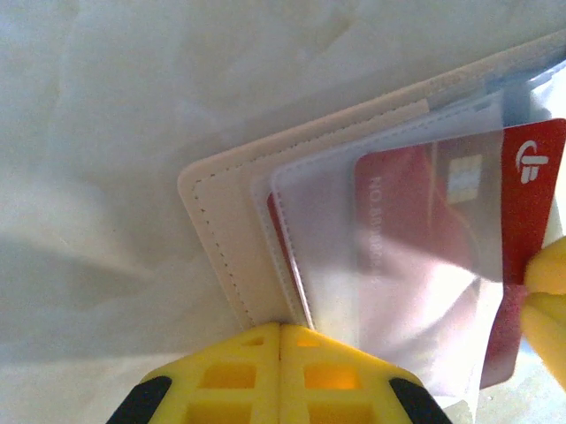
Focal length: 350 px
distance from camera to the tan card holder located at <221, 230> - 3.2 inches.
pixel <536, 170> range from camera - 3.5 inches.
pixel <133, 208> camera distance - 3.0 inches.
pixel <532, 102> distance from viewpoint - 3.6 inches.
